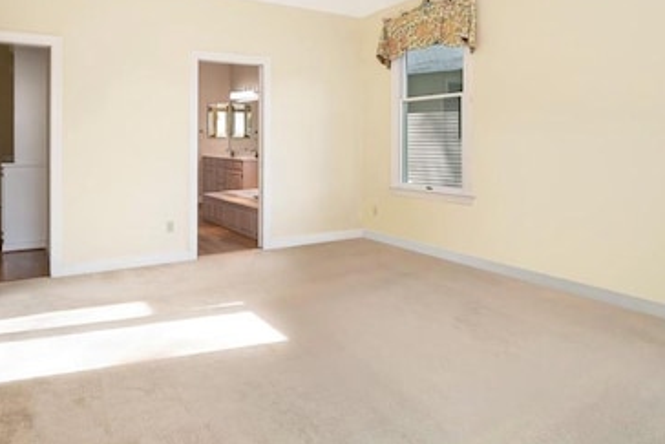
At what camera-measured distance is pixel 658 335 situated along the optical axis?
3314 millimetres

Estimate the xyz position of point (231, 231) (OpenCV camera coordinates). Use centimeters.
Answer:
(-138, 9, 645)

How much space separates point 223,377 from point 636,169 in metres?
3.11

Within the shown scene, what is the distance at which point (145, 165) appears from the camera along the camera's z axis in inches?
175

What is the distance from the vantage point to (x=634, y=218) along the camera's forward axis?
368 centimetres

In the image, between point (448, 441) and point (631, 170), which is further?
point (631, 170)

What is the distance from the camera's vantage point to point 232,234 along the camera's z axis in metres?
6.20

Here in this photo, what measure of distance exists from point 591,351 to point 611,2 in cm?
244

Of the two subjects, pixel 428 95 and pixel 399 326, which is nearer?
pixel 399 326

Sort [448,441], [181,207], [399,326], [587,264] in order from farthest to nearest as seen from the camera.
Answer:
[181,207]
[587,264]
[399,326]
[448,441]

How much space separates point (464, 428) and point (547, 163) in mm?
2655

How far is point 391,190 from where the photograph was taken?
222 inches

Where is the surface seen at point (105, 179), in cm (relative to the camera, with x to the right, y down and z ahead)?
(-210, -39, 426)

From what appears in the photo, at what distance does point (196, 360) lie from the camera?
8.80 feet

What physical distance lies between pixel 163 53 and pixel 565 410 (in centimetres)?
411

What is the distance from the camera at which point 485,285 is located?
13.9 feet

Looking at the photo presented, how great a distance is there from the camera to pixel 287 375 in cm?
257

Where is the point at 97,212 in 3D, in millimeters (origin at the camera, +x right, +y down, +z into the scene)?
(-2144, -94, 4250)

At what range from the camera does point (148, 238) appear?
15.0 feet

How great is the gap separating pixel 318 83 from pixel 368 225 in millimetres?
1828

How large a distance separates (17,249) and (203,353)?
359cm

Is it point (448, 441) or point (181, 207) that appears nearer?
point (448, 441)

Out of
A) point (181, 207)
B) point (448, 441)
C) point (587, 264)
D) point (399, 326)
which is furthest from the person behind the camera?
point (181, 207)
